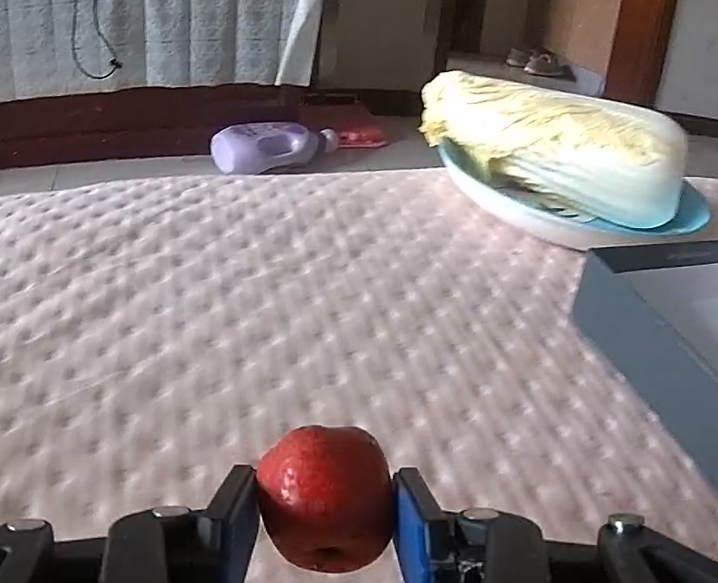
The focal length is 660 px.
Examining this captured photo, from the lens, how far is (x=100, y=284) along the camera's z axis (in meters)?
0.325

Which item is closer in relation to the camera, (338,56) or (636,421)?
(636,421)

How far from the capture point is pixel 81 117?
5.031ft

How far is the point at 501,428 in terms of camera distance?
0.872 ft

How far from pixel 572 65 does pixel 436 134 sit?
300.5cm

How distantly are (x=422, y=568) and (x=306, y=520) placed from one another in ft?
0.111

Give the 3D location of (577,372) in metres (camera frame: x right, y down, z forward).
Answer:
(0.105, 0.038, 0.303)

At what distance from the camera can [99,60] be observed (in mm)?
1468

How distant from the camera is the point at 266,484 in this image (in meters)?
0.137

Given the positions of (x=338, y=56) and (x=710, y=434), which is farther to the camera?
(x=338, y=56)

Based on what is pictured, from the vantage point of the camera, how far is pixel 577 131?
415 mm

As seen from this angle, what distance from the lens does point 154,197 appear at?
417mm

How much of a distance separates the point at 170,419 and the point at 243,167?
1381 millimetres

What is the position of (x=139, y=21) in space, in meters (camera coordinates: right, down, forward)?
(-0.525, -0.666, 1.449)

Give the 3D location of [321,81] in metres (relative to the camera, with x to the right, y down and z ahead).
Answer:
(-0.115, -0.680, 2.053)

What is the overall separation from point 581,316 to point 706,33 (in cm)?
268.0

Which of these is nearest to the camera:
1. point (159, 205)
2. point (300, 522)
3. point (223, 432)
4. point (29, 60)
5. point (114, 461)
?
point (300, 522)

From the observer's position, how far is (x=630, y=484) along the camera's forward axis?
242 millimetres

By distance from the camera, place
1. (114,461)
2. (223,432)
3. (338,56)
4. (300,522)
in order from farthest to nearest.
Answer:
(338,56), (223,432), (114,461), (300,522)

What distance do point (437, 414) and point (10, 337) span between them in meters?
0.200

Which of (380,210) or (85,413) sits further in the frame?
(380,210)

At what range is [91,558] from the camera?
3.50 inches

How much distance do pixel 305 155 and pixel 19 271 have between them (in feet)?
4.476
